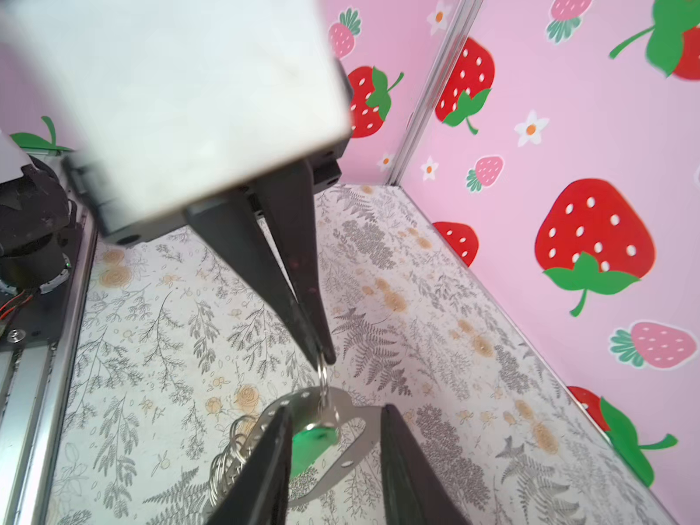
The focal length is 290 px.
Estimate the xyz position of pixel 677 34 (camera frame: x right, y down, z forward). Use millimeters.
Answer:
(458, -301, 430)

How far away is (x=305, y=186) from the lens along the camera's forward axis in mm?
106

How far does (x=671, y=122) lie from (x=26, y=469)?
0.864m

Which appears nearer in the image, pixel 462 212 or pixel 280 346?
pixel 280 346

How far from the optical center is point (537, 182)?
0.601m

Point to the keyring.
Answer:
(323,385)

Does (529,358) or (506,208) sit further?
(506,208)

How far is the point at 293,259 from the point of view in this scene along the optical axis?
110mm

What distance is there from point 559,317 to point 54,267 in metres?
0.811

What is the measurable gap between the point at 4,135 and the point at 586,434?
838 mm

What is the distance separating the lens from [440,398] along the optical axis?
45.4 cm

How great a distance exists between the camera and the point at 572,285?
0.561m

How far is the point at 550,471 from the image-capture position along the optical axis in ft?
1.422

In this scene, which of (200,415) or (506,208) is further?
(506,208)

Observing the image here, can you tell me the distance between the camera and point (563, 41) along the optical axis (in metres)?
0.541

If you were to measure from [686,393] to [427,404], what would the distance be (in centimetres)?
37.0

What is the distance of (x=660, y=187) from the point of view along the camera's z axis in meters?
0.457

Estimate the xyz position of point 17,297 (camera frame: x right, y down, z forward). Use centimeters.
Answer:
(-40.2, 4.0, 33.6)
